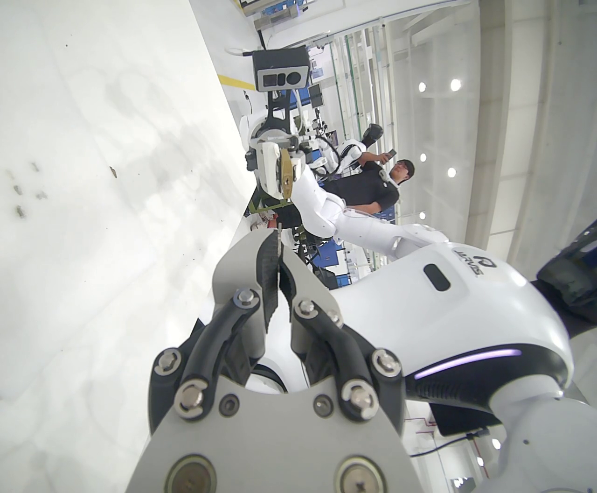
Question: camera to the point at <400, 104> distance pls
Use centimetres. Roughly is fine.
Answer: Depth: 466 centimetres.

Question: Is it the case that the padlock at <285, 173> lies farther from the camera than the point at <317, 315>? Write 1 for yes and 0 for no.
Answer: 1

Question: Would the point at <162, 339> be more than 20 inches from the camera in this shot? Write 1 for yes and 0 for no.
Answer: 0

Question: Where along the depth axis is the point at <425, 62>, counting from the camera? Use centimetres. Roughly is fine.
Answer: The camera is 398 centimetres from the point at <425, 62>.

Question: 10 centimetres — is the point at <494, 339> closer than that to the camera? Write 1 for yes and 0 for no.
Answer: 0

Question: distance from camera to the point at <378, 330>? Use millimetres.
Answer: 378 millimetres or so.

